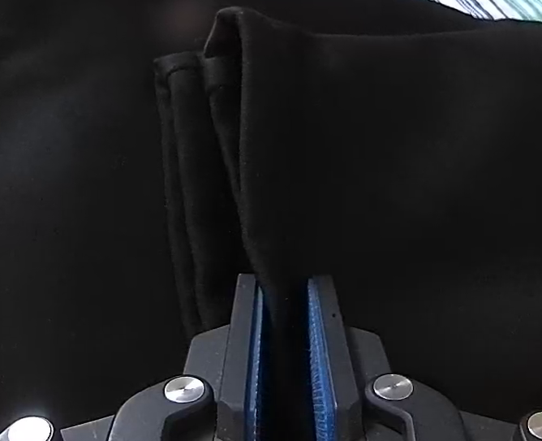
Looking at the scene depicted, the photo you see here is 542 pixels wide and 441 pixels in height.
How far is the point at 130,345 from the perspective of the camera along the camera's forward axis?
116 mm

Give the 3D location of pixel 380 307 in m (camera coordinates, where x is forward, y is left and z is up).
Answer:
(0.129, -0.028, -0.023)

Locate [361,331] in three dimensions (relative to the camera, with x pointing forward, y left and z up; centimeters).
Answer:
(9.5, -1.7, -2.2)

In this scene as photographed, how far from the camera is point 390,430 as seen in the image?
0.242 ft

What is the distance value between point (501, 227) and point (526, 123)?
4.8cm

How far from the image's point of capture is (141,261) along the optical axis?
126 mm

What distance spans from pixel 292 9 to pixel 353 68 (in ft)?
0.134

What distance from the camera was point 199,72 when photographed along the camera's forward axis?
14.1 centimetres

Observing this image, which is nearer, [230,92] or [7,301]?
[7,301]

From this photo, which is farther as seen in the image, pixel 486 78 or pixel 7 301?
pixel 486 78

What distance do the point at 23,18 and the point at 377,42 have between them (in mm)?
127

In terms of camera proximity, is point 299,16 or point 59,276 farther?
point 299,16

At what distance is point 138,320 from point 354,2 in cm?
14.4

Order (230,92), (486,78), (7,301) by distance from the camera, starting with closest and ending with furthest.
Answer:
1. (7,301)
2. (230,92)
3. (486,78)

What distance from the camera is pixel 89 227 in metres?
0.127

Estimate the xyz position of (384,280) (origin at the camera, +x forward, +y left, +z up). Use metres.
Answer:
(0.132, -0.030, -0.016)

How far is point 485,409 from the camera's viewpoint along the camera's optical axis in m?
0.123

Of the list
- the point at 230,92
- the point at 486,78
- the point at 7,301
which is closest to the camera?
the point at 7,301

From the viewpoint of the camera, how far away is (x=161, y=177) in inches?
5.43

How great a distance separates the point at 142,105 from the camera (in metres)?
0.147

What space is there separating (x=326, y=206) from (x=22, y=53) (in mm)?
112

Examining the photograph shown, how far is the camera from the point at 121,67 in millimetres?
152

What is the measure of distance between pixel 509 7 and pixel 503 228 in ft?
0.575
